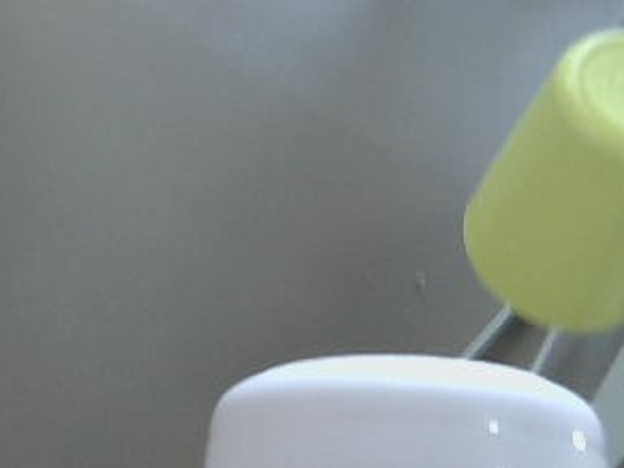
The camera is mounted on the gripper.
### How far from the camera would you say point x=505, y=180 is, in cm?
around 35.8 centimetres

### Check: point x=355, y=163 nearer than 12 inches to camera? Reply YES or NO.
NO

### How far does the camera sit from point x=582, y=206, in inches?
around 13.0 inches

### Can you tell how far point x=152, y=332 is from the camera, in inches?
around 17.1 inches

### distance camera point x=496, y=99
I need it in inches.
around 21.9 inches

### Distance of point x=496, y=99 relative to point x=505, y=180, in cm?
around 20.8 centimetres

